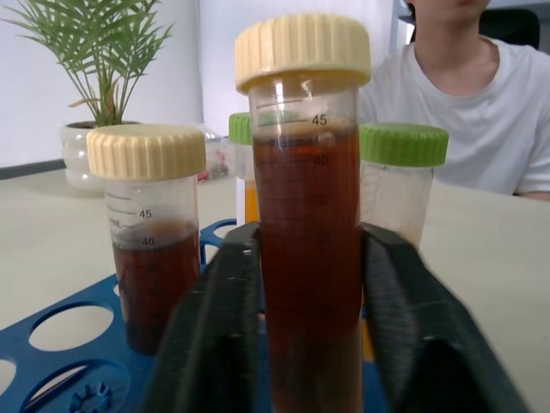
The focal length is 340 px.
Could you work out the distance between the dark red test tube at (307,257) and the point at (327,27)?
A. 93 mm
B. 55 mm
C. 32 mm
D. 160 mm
B
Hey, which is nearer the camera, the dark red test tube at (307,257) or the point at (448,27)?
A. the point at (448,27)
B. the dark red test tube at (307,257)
B
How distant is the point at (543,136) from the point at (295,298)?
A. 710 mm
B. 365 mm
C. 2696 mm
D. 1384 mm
A
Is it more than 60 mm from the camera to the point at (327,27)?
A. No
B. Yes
B
